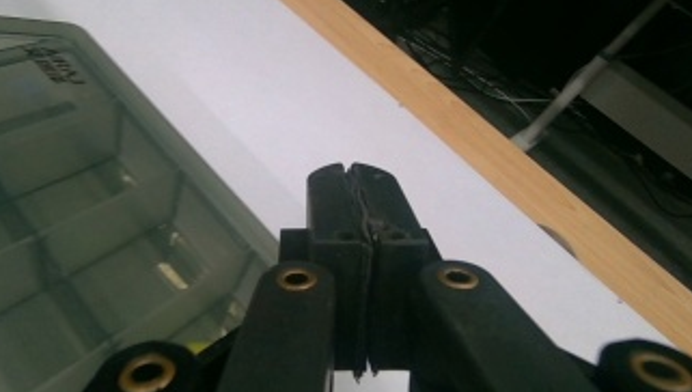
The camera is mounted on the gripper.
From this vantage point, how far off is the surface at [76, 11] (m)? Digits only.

0.294

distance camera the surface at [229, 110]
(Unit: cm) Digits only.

29.4

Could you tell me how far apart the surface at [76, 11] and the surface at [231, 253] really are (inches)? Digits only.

8.6

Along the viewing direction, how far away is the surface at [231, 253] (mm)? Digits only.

203

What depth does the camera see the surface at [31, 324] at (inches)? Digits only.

7.0

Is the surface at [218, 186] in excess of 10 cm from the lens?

Yes

